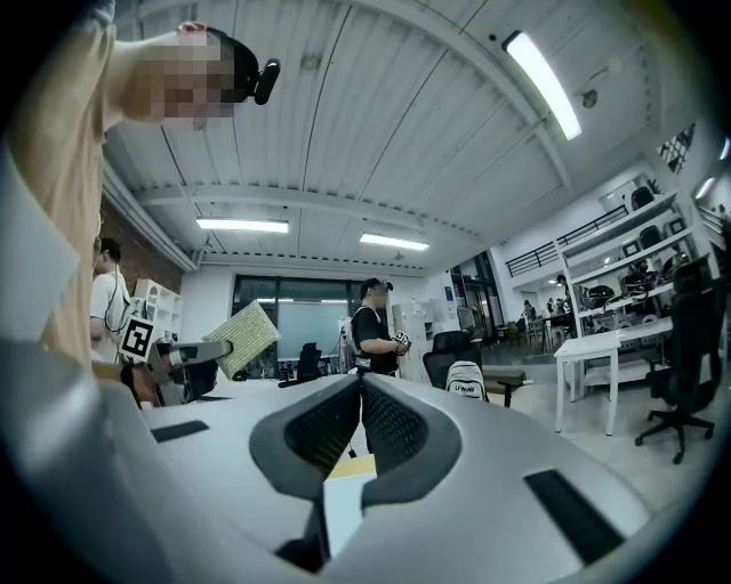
[INFO] distance camera to the surface at 505,195: 2.16 m
[INFO] the surface at 218,268 camera depth: 3.56 m
[INFO] Euclidean the surface at 371,136–the surface at 255,253: 3.49 m
[INFO] depth gap the surface at 287,353 vs the surface at 371,136: 2.43 m
